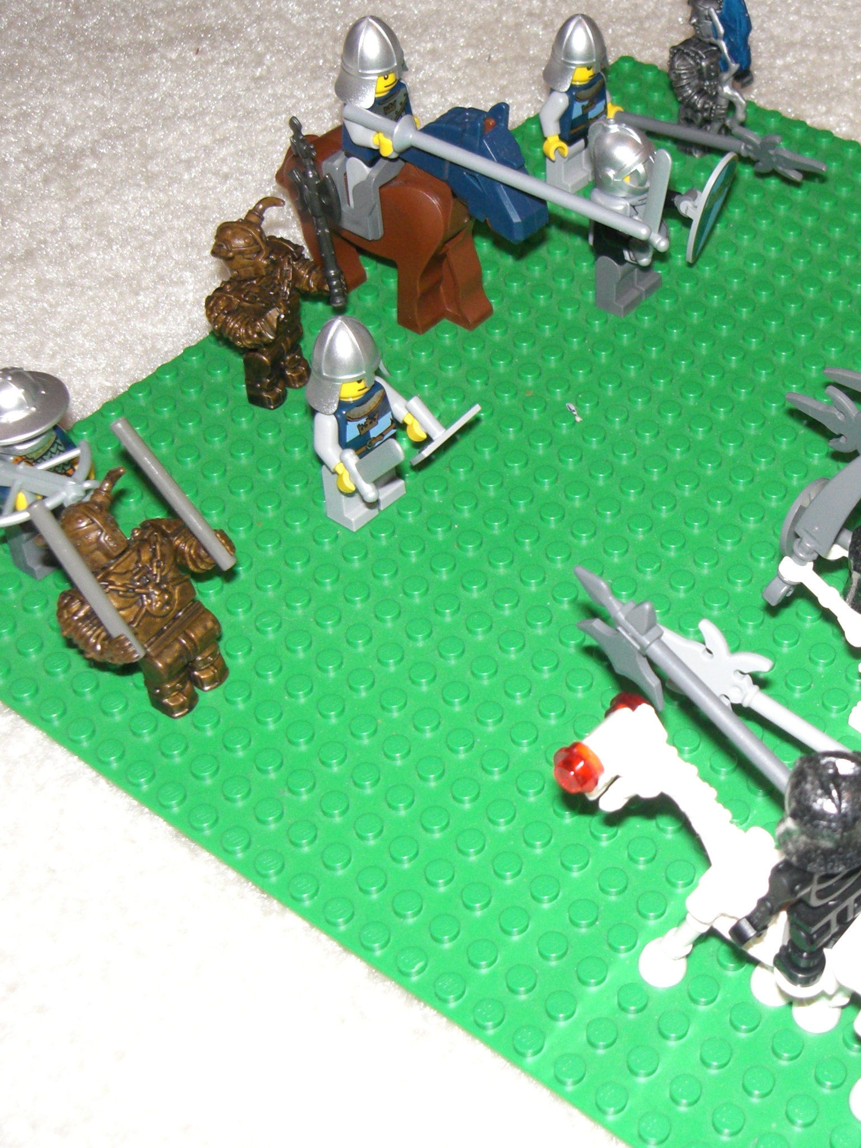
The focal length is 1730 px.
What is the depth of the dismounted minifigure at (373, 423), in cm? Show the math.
Endpoints: (351, 316), (351, 530)
Real size ≈ 4.2 cm
Apparent size = 530 − 316 = 214 px
Depth = focal length × real size / apparent size = 1730 × 4.2 / 214 = 34.0 cm
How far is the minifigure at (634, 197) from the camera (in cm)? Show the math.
Endpoints: (623, 122), (625, 314)
Real size ≈ 4.3 cm
Apparent size = √((625 − 623)² + (314 − 122)²) = 192 px
Depth = focal length × real size / apparent size = 1730 × 4.3 / 192 = 38.7 cm
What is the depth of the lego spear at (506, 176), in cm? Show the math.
Endpoints: (351, 126), (665, 234)
Real size ≈ 6.5 cm
Apparent size = √((665 − 351)² + (234 − 126)²) = 332 px
Depth = focal length × real size / apparent size = 1730 × 6.5 / 332 = 33.9 cm
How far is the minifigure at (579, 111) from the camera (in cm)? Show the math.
Endpoints: (588, 16), (570, 192)
Real size ≈ 4.4 cm
Apparent size = √((588 − 570)² + (192 − 16)²) = 177 px
Depth = focal length × real size / apparent size = 1730 × 4.4 / 177 = 43.0 cm
